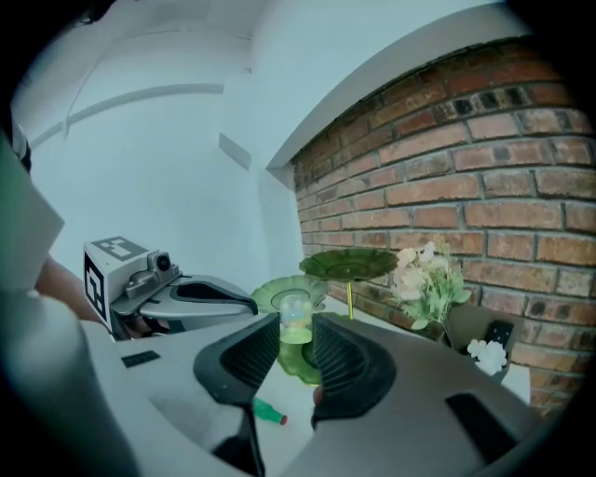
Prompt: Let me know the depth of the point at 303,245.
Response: 761mm.

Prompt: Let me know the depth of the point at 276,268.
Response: 723mm.

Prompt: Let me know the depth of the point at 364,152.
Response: 366mm.

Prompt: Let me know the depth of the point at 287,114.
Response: 405mm.

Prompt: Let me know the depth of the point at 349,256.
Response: 285mm.

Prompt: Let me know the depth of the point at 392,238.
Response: 352mm.

